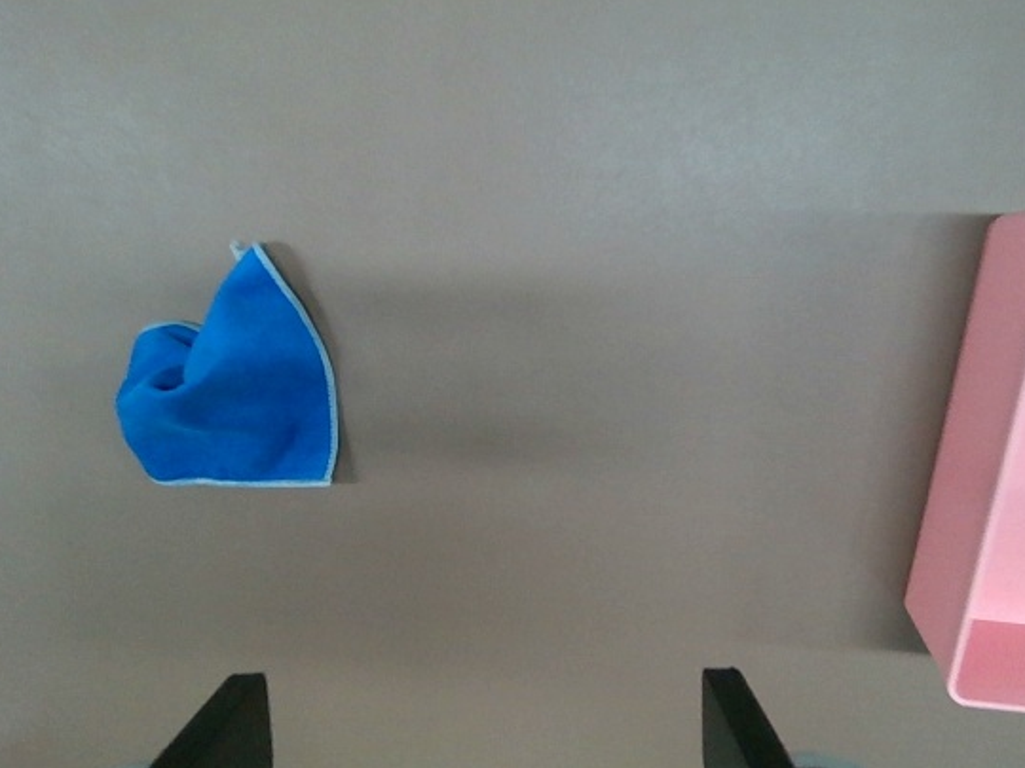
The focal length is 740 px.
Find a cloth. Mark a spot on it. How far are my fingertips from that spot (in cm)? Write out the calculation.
Where the fingertips would meet: at (489, 677), depth ≈ 16.4 cm
Cloth: at (226, 399), depth ≈ 52.9 cm
Ahead = object depth − fingertip depth = 52.9 − 16.4 = 36.5 cm
Right of the fingertips ≈ -21.4 cm
Down from the fingertips ≈ -6.8 cm
Total distance = √(ahead² + right² + down²) = √(36.5² + (-21.4)² + (-6.8)²) = 42.9 cm
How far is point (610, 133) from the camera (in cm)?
50.2
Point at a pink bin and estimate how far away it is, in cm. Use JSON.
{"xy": [1024, 586], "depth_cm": 56.0}
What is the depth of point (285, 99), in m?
0.52
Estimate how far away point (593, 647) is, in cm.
60.7
